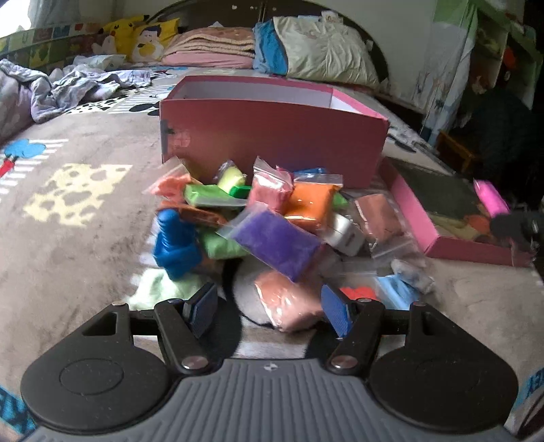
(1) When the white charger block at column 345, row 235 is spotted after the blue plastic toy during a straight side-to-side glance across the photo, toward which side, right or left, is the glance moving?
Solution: right
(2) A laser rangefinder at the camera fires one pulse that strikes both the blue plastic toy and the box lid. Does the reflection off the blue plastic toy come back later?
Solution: no
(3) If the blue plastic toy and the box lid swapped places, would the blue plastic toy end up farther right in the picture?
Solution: yes
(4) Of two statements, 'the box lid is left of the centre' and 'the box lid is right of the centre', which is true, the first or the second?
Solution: the second
